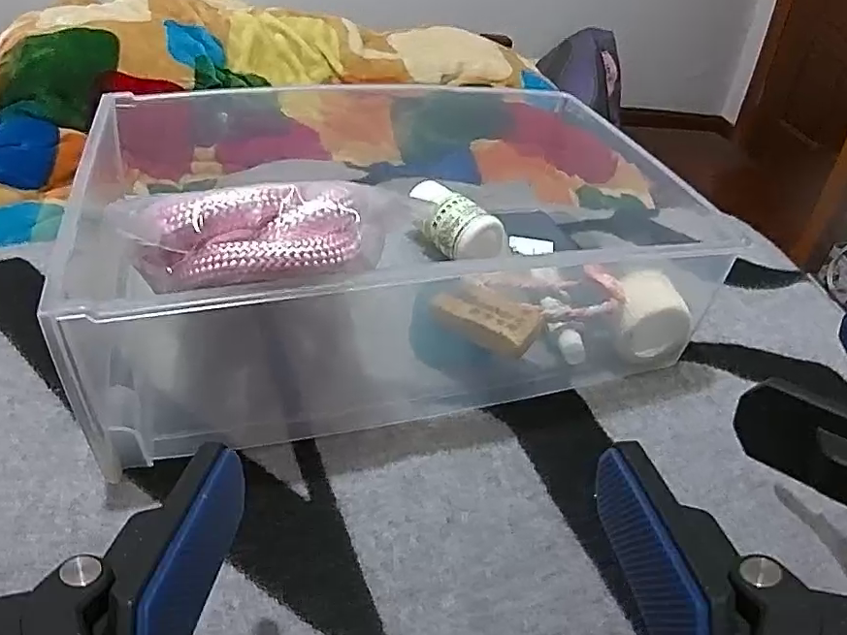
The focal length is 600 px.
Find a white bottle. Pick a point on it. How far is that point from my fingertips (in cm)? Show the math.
Where the fingertips would meet: pixel (421, 455), depth: about 13.1 cm
White bottle: pixel (457, 229), depth: about 28.1 cm
Forward = object depth - fingertip depth = 28.1 - 13.1 = 15.0 cm
Right of the fingertips: about 1.7 cm
Down from the fingertips: about -6.8 cm
Straight-line distance = sqrt(forward^2 + right^2 + down^2) = sqrt(15.0^2 + 1.7^2 + (-6.8)^2) = 16.6 cm
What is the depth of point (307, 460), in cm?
20.0
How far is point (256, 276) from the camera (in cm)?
15.4
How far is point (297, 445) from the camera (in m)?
0.204
